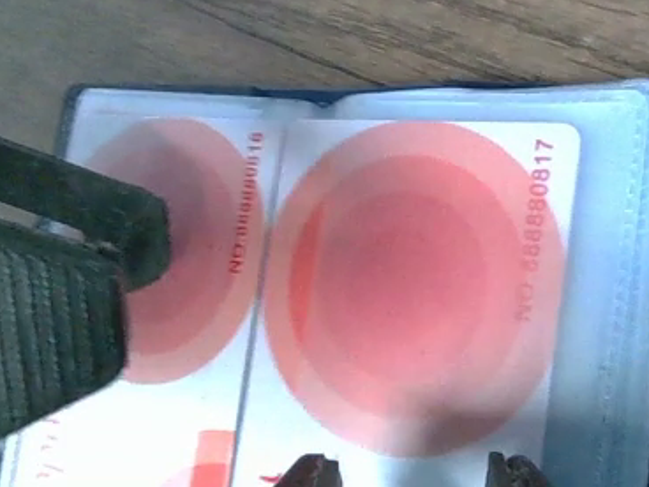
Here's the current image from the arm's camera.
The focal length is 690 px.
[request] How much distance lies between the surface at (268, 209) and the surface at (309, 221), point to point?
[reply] 1.0cm.
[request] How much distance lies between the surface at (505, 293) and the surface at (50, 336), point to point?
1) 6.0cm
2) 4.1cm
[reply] 1
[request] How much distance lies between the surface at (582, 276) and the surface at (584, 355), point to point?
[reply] 1.1cm.
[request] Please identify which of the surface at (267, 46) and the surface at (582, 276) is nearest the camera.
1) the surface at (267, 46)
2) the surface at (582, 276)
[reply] 2
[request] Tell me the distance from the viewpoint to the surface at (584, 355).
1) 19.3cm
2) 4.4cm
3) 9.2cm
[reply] 3
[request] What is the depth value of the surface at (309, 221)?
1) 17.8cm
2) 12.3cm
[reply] 2
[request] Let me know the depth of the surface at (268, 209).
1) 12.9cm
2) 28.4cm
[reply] 1
